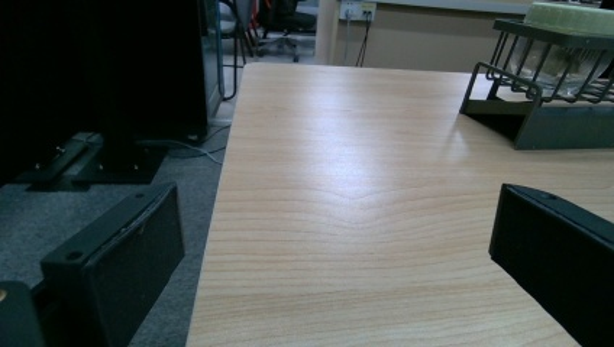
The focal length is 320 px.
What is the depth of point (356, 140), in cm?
29.2
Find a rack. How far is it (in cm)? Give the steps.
Location: (556, 119)
Edge pixels: (533, 148), (554, 30)
Size in pixels = √((554 - 533)² + (148 - 30)²) = 120 px
True size ≈ 10.4 cm
Distance from the camera = focal length · true size / size in pixels = 320 · 10.4 / 120 = 27.7 cm
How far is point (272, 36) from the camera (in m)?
3.603
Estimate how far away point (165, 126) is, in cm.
141.8
